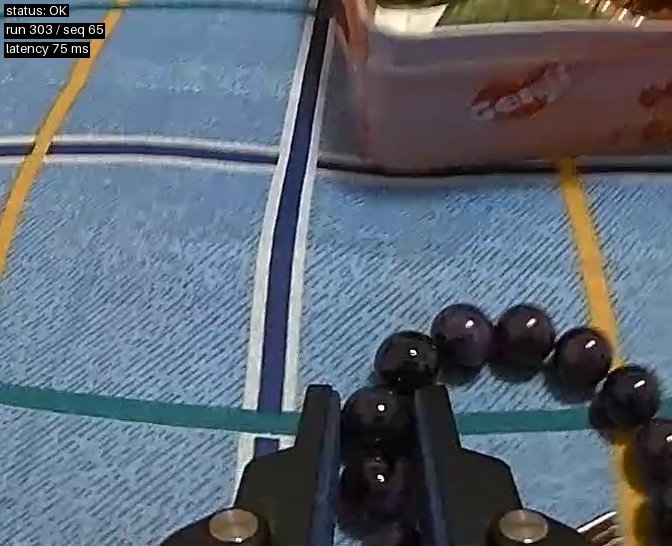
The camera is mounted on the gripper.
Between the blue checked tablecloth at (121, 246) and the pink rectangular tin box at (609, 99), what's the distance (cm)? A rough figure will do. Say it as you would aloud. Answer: fourteen centimetres
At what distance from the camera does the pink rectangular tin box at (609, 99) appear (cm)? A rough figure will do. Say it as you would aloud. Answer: sixteen centimetres
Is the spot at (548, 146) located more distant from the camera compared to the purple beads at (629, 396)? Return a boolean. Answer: true
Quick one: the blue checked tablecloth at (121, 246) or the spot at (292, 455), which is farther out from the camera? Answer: the blue checked tablecloth at (121, 246)
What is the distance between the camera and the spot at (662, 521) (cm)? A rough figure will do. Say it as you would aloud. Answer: eleven centimetres
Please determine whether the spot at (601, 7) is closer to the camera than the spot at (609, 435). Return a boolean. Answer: false
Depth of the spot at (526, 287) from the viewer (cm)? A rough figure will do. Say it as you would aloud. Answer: fifteen centimetres
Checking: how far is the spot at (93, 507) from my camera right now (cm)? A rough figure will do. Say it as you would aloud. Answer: twelve centimetres
